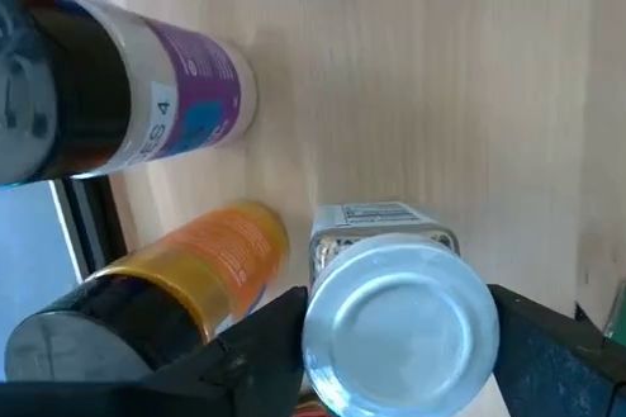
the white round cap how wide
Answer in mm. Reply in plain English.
In reality, the white round cap is 43 mm wide.

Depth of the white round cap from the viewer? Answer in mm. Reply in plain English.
Relative to the camera, the white round cap sits at a depth of 88 mm.

